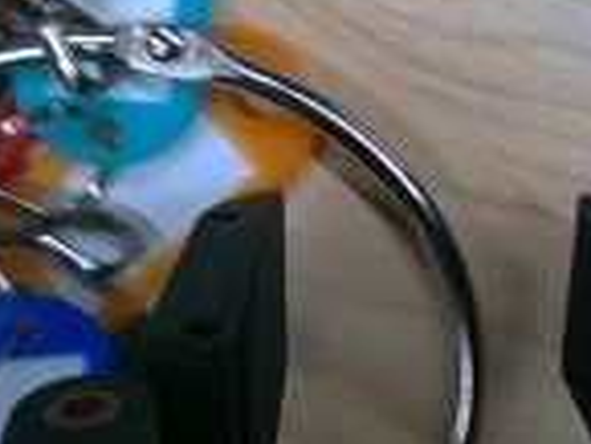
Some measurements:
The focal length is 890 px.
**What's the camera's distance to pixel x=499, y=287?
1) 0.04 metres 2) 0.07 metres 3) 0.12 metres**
3

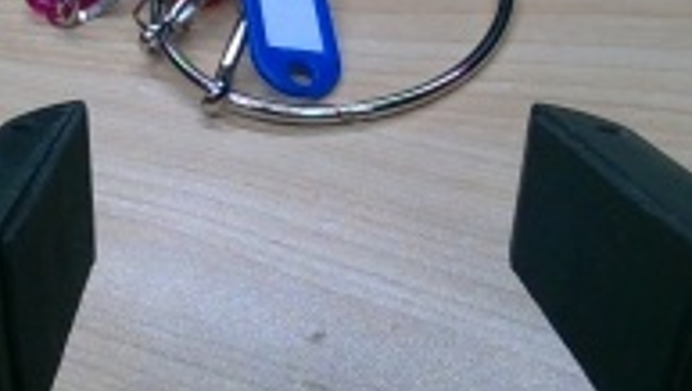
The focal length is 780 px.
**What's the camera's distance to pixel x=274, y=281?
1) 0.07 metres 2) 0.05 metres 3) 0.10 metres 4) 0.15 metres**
4

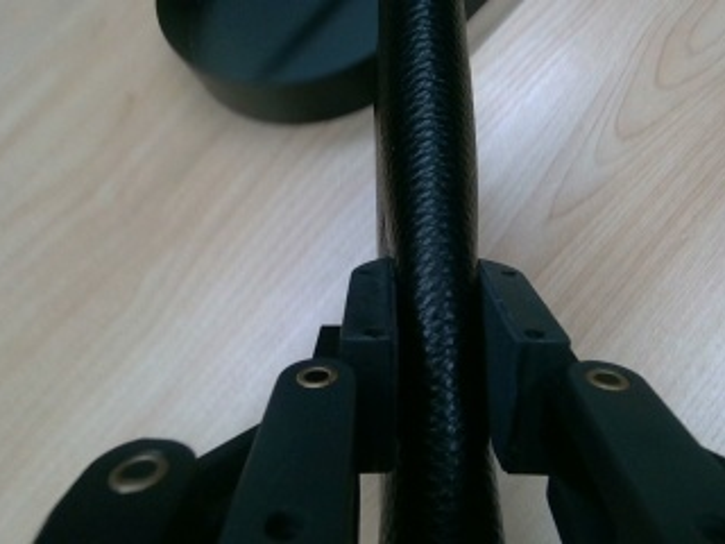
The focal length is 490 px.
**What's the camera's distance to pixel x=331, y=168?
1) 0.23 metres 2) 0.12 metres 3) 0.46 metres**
1

